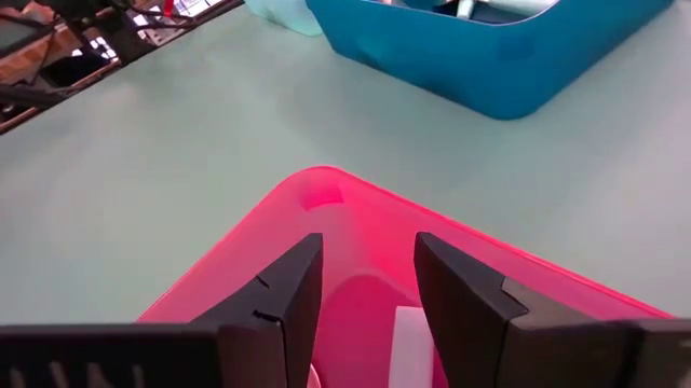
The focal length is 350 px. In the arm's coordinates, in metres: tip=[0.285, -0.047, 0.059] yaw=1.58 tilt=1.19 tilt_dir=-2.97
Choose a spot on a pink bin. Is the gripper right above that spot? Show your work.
Pink bin: pixel (325, 203)
Where the gripper would land: (420, 339)
Offset right in the picture ≈ -0.026 m
Offset up in the picture ≈ 0.045 m
Picture right, in the arm's axes = (cos(yaw), sin(yaw)) = (cos(1.58), sin(1.58)) = (-0.009, 1.000)
Picture up, in the arm's axes = (-sin(yaw), cos(yaw)) = (-1.000, -0.009)
Move = offset right * picture right + offset up * picture up = -0.026 * (-0.009, 1.000) + 0.045 * (-1.000, -0.009) = (-0.045, -0.026) m
New position = tip + move = (0.285, -0.047) + (-0.045, -0.026) = (0.240, -0.073) m
Distance to move = sqrt((-0.045)^2 + (-0.026)^2) = 0.052 m
Lined up (within 0.02 m)? 0.052 >= 0.02, so no
